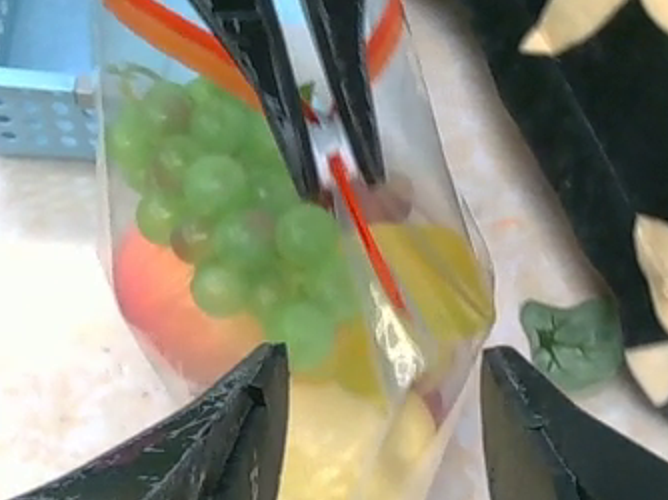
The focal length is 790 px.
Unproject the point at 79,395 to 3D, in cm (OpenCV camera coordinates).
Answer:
(-12.3, 7.1, 39.4)

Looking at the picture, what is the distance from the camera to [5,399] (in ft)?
1.27

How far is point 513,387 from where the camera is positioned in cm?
11.4

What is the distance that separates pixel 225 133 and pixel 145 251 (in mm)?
51

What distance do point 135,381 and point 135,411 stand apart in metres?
0.01

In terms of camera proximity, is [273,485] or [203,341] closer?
[273,485]

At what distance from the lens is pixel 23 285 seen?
1.366ft

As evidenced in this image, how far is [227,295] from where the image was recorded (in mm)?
236

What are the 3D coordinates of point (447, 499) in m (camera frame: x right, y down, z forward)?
(0.058, 0.127, 0.396)

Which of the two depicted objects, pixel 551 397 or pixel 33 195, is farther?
pixel 33 195

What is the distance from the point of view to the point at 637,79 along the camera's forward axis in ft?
1.33

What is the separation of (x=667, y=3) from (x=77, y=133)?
1.037 feet

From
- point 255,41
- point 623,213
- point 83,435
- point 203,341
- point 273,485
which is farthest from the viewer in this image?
point 623,213

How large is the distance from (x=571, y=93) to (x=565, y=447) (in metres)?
0.38

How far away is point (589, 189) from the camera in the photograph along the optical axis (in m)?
0.43

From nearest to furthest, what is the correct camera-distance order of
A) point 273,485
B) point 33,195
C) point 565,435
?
point 565,435, point 273,485, point 33,195

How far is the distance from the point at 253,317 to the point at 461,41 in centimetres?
37.3

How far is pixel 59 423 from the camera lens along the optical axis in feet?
1.27

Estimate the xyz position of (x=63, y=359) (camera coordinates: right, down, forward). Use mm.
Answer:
(-133, 54, 401)

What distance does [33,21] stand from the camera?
0.49 meters

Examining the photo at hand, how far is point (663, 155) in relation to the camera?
396 mm

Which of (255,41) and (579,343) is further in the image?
(579,343)

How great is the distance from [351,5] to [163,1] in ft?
0.34
